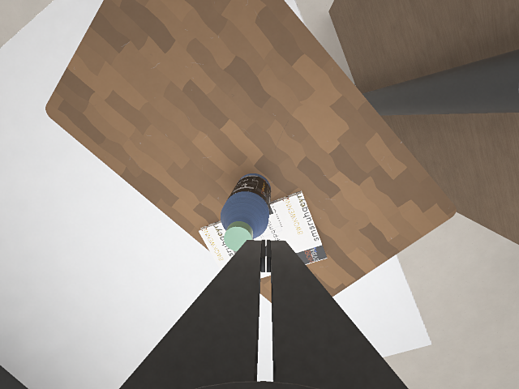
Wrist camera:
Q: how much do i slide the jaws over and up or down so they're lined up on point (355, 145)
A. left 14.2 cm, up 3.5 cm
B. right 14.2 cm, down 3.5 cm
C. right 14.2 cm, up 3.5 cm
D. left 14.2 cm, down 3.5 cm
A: C. right 14.2 cm, up 3.5 cm
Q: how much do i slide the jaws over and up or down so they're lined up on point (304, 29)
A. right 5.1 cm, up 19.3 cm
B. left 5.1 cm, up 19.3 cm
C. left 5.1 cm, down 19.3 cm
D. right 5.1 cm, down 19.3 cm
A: A. right 5.1 cm, up 19.3 cm
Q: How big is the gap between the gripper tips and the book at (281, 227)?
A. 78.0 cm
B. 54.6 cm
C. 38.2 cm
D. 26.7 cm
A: D. 26.7 cm
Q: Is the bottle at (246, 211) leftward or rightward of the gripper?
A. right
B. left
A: B. left
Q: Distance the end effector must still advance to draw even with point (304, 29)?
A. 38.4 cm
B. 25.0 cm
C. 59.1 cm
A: B. 25.0 cm
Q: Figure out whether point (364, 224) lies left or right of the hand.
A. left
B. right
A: B. right
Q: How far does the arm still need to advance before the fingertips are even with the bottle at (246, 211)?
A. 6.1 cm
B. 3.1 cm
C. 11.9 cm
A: C. 11.9 cm
